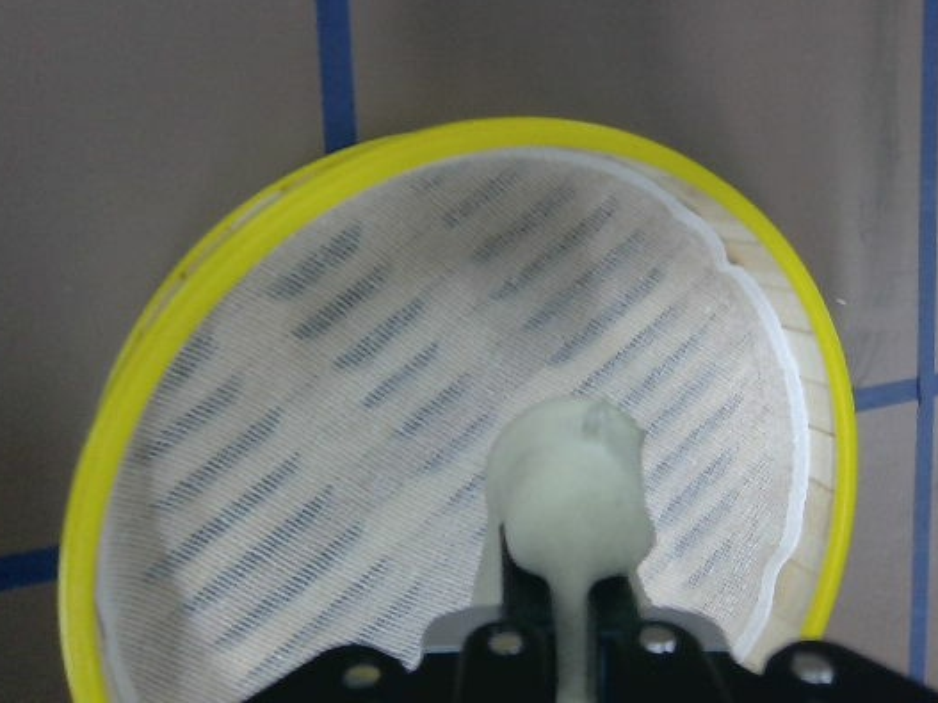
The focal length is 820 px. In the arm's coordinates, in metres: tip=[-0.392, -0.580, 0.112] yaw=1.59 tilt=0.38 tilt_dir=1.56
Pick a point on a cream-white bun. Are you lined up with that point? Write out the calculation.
Cream-white bun: at (566, 493)
Spot straight below the gripper: (415, 434)
Offset right in the image ~ -0.003 m
Offset up in the image ~ 0.020 m, ignoring height (the point only appears below the landing spot because of the viewpoint)
Image right, in the arm's axes = (cos(yaw), sin(yaw)) = (cos(1.59), sin(1.59)) = (-0.019, 1.000)
Image up, in the arm's axes = (-sin(yaw), cos(yaw)) = (-1.000, -0.019)
Move = offset right * image right + offset up * image up = -0.003 * (-0.019, 1.000) + 0.020 * (-1.000, -0.019) = (-0.020, -0.003) m
Goal = tip + move = (-0.392, -0.580) + (-0.020, -0.003) = (-0.412, -0.583) m
Distance to move = sqrt((-0.020)**2 + (-0.003)**2) = 0.02022 m
Lined up (within 0.02 m)? 0.02022 >= 0.02, so no
